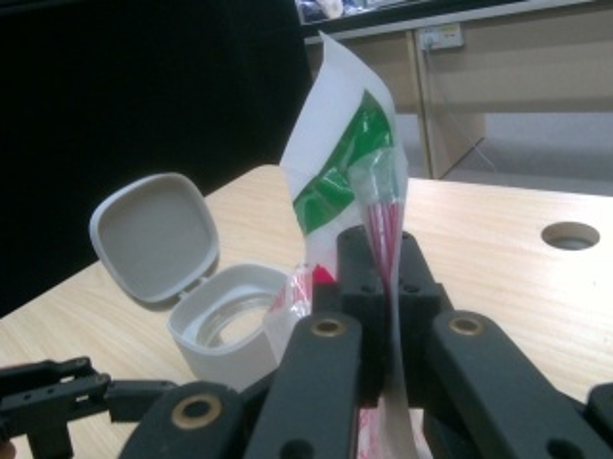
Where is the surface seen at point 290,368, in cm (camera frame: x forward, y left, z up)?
(6.1, 0.2, -2.0)

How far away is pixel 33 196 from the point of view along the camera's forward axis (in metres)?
0.85

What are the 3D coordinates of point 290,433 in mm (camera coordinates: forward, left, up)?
(49, 2, -24)

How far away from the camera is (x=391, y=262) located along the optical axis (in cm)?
8.7

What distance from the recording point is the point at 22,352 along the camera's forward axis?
466 millimetres

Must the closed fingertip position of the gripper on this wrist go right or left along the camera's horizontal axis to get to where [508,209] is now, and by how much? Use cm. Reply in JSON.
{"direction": "right", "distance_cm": 20.8}

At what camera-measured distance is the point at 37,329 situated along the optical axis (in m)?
0.50

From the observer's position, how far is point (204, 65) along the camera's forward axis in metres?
1.09

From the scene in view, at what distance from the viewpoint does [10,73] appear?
0.80 m

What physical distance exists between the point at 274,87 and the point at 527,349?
3.724 feet

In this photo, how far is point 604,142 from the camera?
184.0cm

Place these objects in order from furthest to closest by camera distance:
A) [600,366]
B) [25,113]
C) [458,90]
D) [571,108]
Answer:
[458,90] > [571,108] > [25,113] > [600,366]

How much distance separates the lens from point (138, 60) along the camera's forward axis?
97.1 cm

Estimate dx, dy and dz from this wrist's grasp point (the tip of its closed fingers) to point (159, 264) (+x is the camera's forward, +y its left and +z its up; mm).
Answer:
(165, 110, -16)

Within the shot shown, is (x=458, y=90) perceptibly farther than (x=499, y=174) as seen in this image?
No

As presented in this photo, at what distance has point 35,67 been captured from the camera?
2.720ft

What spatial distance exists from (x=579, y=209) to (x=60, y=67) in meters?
0.94

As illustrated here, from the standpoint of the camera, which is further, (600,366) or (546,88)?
(546,88)

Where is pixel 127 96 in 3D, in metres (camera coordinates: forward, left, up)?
(0.962, 0.402, 0.301)

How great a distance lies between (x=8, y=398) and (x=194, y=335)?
0.09 metres

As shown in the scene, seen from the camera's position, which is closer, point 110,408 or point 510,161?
point 110,408

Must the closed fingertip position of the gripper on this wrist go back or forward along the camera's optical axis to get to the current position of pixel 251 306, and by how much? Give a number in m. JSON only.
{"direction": "forward", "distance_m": 0.175}

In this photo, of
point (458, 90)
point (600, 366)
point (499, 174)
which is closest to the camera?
point (600, 366)

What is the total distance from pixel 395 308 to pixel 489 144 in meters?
2.30

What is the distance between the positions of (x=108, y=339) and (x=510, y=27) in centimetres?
158.6

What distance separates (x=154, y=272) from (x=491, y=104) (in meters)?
1.67

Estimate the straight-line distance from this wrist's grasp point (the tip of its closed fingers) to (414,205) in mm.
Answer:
415
